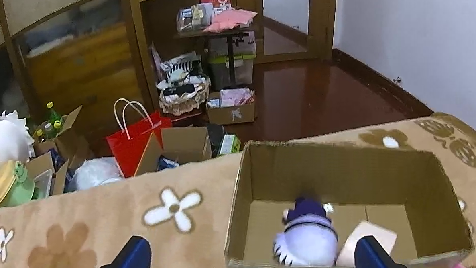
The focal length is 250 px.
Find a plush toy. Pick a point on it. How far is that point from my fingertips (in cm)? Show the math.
Where the fingertips would meet: at (252, 232), depth ≈ 13.1 cm
Plush toy: at (306, 241), depth ≈ 24.6 cm
Forward = object depth - fingertip depth = 24.6 - 13.1 = 11.5 cm
Right of the fingertips ≈ 5.6 cm
Down from the fingertips ≈ 4.2 cm
Straight-line distance = sqrt(forward^2 + right^2 + down^2) = sqrt(11.5^2 + 5.6^2 + 4.2^2) = 13.5 cm
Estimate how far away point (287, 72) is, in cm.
177.4
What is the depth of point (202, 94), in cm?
115.3
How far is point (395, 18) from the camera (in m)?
1.223
